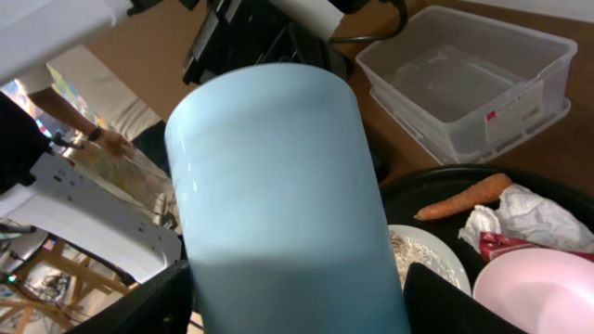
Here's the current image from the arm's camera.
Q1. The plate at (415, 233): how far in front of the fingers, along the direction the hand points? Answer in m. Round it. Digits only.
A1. 0.27

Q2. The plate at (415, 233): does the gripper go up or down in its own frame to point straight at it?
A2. down

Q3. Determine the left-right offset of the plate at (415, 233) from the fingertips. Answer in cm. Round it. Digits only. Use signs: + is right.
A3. +16

